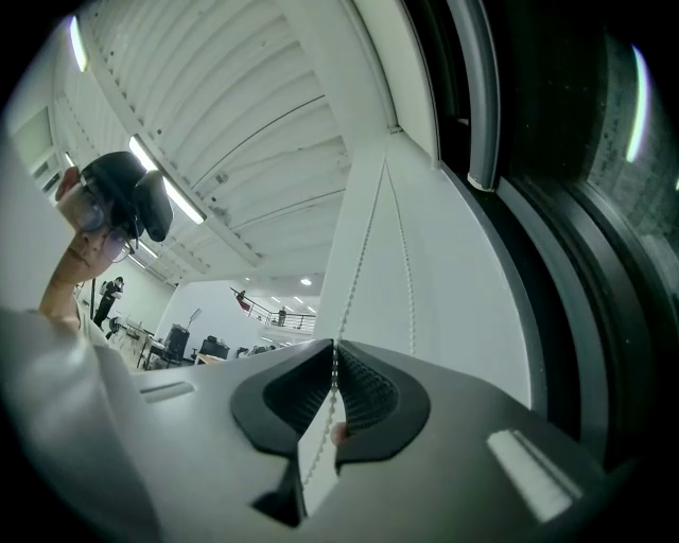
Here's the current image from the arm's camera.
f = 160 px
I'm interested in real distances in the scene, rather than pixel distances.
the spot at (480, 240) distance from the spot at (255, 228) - 2.14m.
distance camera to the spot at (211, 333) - 3.72m.
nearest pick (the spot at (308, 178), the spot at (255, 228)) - The spot at (308, 178).
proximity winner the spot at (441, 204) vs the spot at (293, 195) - The spot at (441, 204).
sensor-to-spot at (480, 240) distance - 0.17m.
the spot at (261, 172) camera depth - 1.23m.
